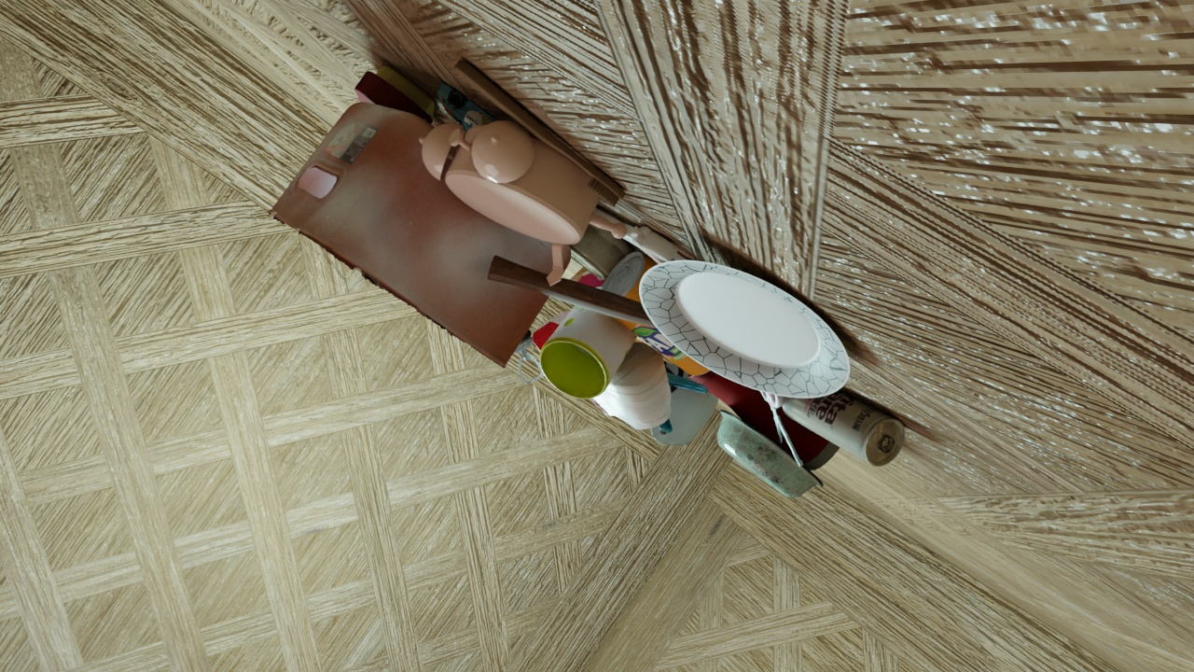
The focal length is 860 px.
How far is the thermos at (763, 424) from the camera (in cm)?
108.0
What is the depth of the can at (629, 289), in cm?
93.0
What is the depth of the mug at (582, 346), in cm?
95.6
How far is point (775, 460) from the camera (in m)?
1.066
